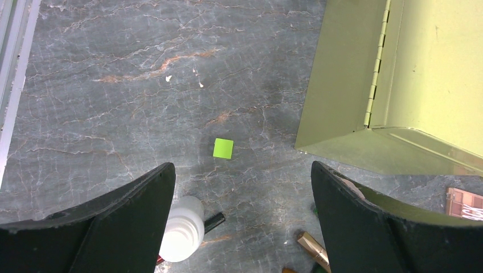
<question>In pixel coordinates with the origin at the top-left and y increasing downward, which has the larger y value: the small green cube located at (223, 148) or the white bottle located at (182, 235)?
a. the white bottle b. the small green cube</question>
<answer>a.</answer>
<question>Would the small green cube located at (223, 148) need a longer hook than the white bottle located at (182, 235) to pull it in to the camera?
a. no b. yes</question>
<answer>b.</answer>
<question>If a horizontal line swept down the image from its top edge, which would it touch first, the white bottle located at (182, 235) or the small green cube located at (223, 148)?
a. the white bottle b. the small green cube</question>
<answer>b.</answer>
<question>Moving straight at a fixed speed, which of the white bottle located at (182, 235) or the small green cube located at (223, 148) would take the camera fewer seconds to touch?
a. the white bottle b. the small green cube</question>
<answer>a.</answer>
